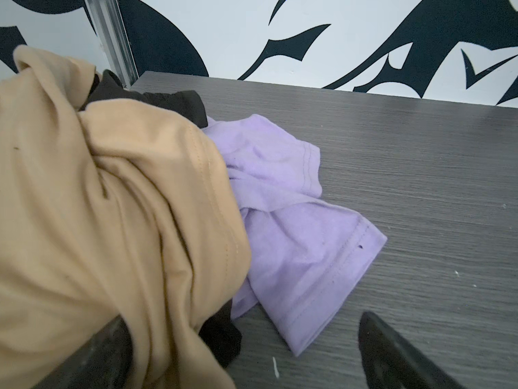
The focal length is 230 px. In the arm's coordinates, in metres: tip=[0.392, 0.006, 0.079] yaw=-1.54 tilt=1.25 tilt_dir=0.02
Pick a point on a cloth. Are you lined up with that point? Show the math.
Cloth: at (316, 244)
Spot straight below the gripper: (238, 364)
Offset right in the image ≈ 0.054 m
Offset up in the image ≈ 0.061 m
Image right, in the arm's axes = (cos(yaw), sin(yaw)) = (cos(-1.54), sin(-1.54)) = (0.031, -1.000)
Image up, in the arm's axes = (-sin(yaw), cos(yaw)) = (1.000, 0.031)
Move = offset right × image right + offset up × image up = 0.054 × (0.031, -1.000) + 0.061 × (1.000, 0.031) = (0.063, -0.052) m
New position = tip + move = (0.392, 0.006) + (0.063, -0.052) = (0.455, -0.046) m
Length of the move = √(0.063² + (-0.052)²) = 0.082 m
Lined up (within 0.02 m)? 0.082 ≥ 0.02, so no
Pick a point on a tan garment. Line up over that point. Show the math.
Tan garment: at (74, 219)
Spot straight below the gripper: (238, 364)
Offset right in the image ≈ -0.061 m
Offset up in the image ≈ 0.023 m
Image right, in the arm's axes = (cos(yaw), sin(yaw)) = (cos(-1.54), sin(-1.54)) = (0.031, -1.000)
Image up, in the arm's axes = (-sin(yaw), cos(yaw)) = (1.000, 0.031)
Move = offset right × image right + offset up × image up = -0.061 × (0.031, -1.000) + 0.023 × (1.000, 0.031) = (0.021, 0.062) m
New position = tip + move = (0.392, 0.006) + (0.021, 0.062) = (0.413, 0.068) m
Length of the move = √(0.021² + 0.062²) = 0.065 m
Already lined up (within 0.02 m)? 0.065 ≥ 0.02, so no
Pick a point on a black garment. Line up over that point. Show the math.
Black garment: at (184, 101)
Spot straight below the gripper: (238, 364)
Offset right in the image ≈ -0.049 m
Offset up in the image ≈ 0.163 m
Image right, in the arm's axes = (cos(yaw), sin(yaw)) = (cos(-1.54), sin(-1.54)) = (0.031, -1.000)
Image up, in the arm's axes = (-sin(yaw), cos(yaw)) = (1.000, 0.031)
Move = offset right × image right + offset up × image up = -0.049 × (0.031, -1.000) + 0.163 × (1.000, 0.031) = (0.161, 0.054) m
New position = tip + move = (0.392, 0.006) + (0.161, 0.054) = (0.553, 0.060) m
Length of the move = √(0.161² + 0.054²) = 0.170 m
Already lined up (within 0.02 m)? 0.170 ≥ 0.02, so no
